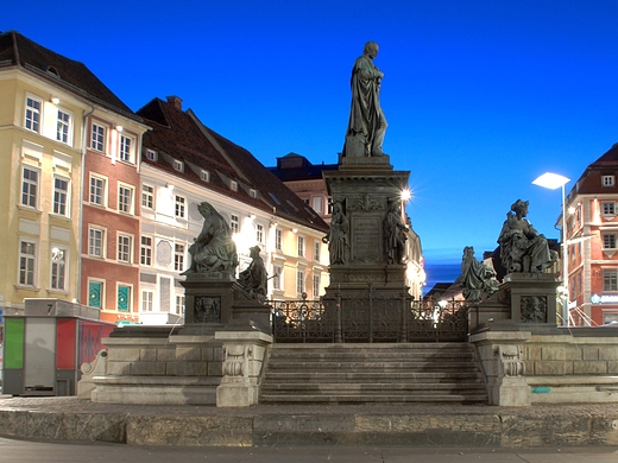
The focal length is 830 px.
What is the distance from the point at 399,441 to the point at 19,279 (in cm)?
2956

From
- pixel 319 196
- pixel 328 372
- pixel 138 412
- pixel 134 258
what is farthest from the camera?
pixel 319 196

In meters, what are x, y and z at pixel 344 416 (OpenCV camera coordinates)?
(0.49, 2.59, 11.58)

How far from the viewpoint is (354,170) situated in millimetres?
20599

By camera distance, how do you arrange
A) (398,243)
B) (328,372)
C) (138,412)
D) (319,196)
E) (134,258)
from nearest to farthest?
(138,412) → (328,372) → (398,243) → (134,258) → (319,196)

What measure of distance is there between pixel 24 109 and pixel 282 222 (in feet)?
75.9

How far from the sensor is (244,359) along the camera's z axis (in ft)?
47.8

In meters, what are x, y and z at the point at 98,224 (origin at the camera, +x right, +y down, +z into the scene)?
(-10.61, -0.32, 42.71)

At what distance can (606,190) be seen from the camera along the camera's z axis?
6699cm

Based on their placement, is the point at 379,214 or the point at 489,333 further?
the point at 379,214

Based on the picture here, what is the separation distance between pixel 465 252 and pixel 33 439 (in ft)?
41.0

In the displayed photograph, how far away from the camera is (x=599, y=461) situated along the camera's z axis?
9.78m

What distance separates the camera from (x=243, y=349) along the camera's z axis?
14.6 meters

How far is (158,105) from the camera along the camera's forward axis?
55.9 m

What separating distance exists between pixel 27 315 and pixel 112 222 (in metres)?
19.1

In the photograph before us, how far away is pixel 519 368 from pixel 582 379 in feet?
5.93

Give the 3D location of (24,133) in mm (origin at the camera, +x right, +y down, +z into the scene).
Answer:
(-12809, -4414, 38529)

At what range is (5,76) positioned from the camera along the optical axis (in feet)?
126

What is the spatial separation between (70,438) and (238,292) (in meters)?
6.21

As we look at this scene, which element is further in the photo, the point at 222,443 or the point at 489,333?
the point at 489,333

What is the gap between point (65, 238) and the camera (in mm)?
40605

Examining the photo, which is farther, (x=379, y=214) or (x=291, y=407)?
(x=379, y=214)

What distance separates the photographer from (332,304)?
734 inches
